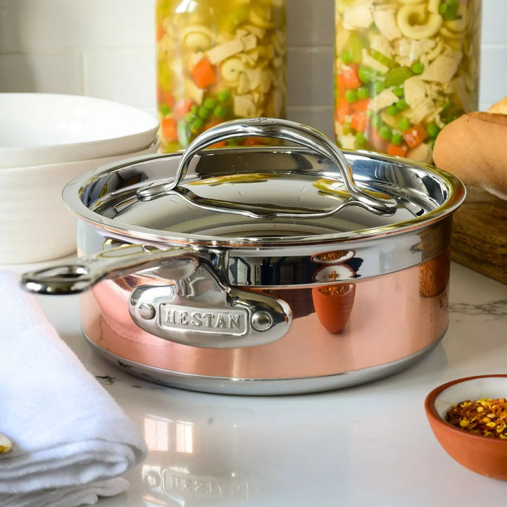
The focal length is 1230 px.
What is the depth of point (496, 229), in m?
0.817
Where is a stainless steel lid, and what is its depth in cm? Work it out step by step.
Position in the image: (263, 191)
Edge pixels: (63, 194), (463, 189)
Apparent size = sqrt((463 - 63)**2 + (194 - 189)**2) = 400 px
Actual size ~ 22.8 cm
Distance from the camera = focal length * actual size / apparent size = 1230 * 22.8 / 400 = 70.1 cm
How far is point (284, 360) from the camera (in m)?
0.612
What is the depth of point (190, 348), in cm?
61.3
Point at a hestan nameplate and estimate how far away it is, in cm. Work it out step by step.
Position in the image: (204, 320)
Edge pixels: (159, 314), (248, 324)
Apparent size = sqrt((248 - 159)**2 + (324 - 314)**2) = 90 px
Actual size ~ 4.3 cm
Distance from the camera = focal length * actual size / apparent size = 1230 * 4.3 / 90 = 58.8 cm
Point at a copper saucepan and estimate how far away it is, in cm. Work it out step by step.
Position in the image: (261, 263)
Edge pixels: (22, 280), (448, 259)
Apparent size = sqrt((448 - 22)**2 + (280 - 259)**2) = 427 px
Actual size ~ 21.7 cm
Distance from the camera = focal length * actual size / apparent size = 1230 * 21.7 / 427 = 62.5 cm
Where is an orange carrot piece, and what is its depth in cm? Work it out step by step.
Position in the image: (203, 74)
Edge pixels: (200, 60), (207, 87)
Apparent size = sqrt((207 - 200)**2 + (87 - 60)**2) = 28 px
Actual size ~ 2.2 cm
Distance from the camera = focal length * actual size / apparent size = 1230 * 2.2 / 28 = 96.6 cm
